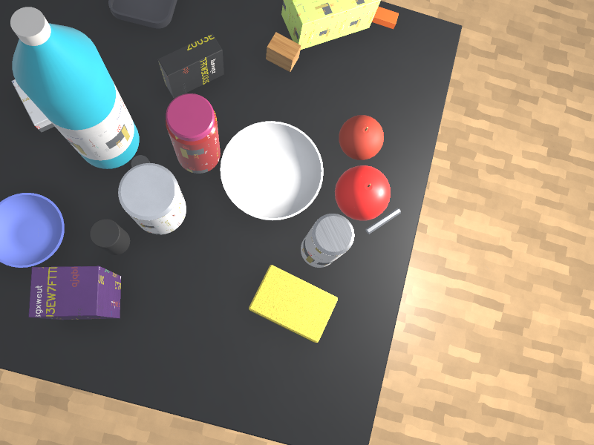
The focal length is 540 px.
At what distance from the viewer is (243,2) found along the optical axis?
2.830 ft

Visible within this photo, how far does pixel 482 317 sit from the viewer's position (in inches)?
62.37

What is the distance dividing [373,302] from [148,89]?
46.2 centimetres

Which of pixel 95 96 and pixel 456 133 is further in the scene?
pixel 456 133

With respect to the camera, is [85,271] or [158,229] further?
[158,229]

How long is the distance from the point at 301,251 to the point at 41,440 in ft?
3.443

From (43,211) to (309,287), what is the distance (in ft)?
1.268

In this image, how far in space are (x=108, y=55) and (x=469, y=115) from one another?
121.6cm

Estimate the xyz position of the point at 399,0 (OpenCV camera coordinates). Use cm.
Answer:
(33.1, -72.2, 176.5)

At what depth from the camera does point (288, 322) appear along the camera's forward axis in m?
0.742

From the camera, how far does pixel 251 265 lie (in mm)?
781

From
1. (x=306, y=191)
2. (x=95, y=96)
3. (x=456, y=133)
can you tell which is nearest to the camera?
(x=95, y=96)

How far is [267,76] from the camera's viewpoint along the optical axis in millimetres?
842

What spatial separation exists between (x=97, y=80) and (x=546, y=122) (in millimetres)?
1541

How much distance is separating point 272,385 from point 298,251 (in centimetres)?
19.2

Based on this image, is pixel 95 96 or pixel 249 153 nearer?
pixel 95 96

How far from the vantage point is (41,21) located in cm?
49.4

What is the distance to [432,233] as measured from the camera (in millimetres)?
1620

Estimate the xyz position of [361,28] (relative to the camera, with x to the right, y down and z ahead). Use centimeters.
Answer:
(10.2, -31.0, 86.7)

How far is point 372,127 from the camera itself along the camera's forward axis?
77.9 centimetres

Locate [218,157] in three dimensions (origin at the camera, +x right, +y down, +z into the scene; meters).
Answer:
(-0.114, -0.094, 0.789)

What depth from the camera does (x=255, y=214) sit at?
76.5 cm

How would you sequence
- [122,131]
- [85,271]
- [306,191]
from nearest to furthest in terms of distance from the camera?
[85,271] < [122,131] < [306,191]
